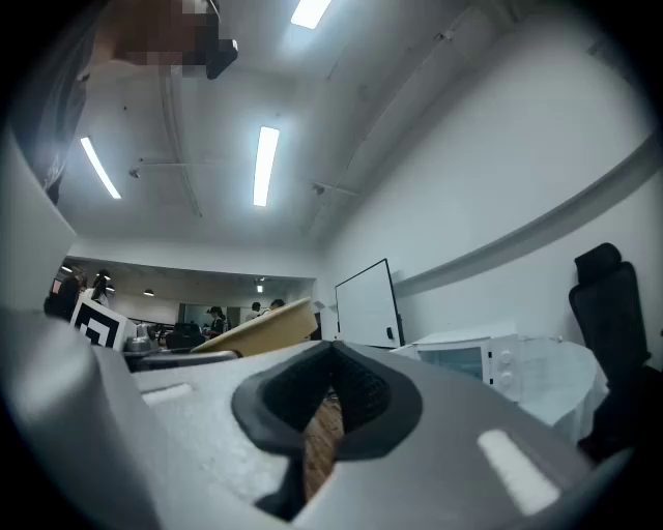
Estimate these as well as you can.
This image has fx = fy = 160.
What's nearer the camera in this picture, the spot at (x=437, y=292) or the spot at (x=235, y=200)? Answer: the spot at (x=437, y=292)
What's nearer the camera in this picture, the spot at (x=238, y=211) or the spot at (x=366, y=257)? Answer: the spot at (x=366, y=257)
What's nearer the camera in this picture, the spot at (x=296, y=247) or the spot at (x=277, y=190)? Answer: the spot at (x=277, y=190)
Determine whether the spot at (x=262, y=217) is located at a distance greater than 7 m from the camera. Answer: no
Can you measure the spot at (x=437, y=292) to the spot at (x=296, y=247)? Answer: 2.87 m
